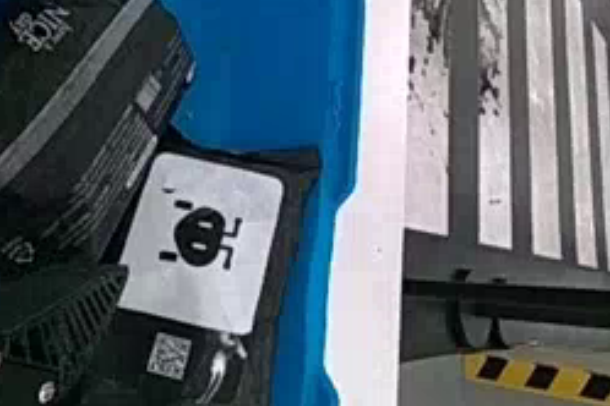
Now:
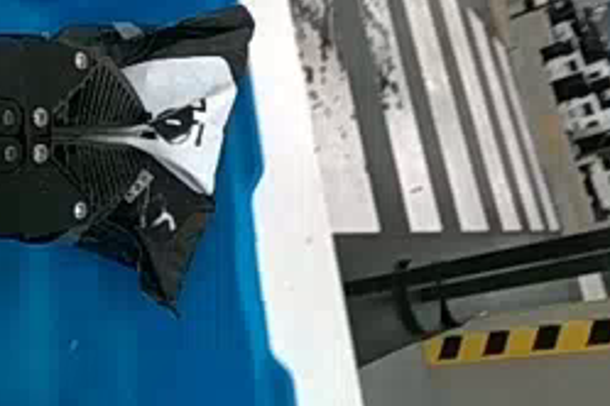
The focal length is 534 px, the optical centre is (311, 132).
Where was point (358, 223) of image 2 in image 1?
[428, 223]
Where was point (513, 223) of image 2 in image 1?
[589, 258]
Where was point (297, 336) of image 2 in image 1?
[348, 344]
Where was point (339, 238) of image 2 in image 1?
[407, 235]
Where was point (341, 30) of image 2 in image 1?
[453, 25]
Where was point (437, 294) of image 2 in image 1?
[490, 312]
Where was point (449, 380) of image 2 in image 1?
[483, 400]
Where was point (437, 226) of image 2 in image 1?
[507, 243]
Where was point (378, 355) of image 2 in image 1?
[417, 356]
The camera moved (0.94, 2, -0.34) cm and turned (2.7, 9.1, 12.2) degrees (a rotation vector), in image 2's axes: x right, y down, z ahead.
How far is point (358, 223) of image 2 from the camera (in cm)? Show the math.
Match in image 1: (428, 223)
Lens distortion: small
Without the rotation = (428, 223) rotated by (-2.7, -9.1, -12.2) degrees = (361, 229)
Disparity in y = 229 − 223 = 6 px, too small to triangulate
Depth ≈ 204.1 cm
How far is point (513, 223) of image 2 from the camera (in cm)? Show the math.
Match in image 1: (589, 258)
Lens distortion: small
Without the rotation = (589, 258) rotated by (-2.7, -9.1, -12.2) degrees = (512, 225)
Disparity in y = 225 − 223 = 2 px, too small to triangulate
Depth ≈ 401.1 cm
